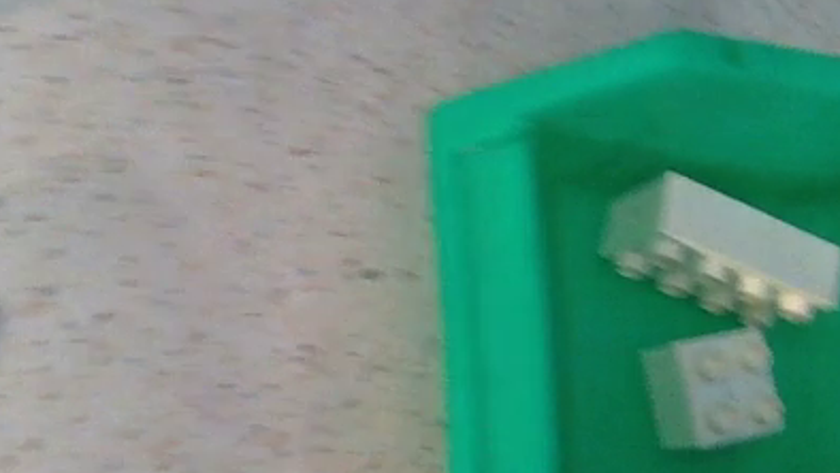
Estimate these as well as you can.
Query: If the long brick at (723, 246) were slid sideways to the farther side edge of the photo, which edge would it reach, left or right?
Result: left
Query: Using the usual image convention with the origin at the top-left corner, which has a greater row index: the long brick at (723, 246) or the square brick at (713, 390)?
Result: the square brick
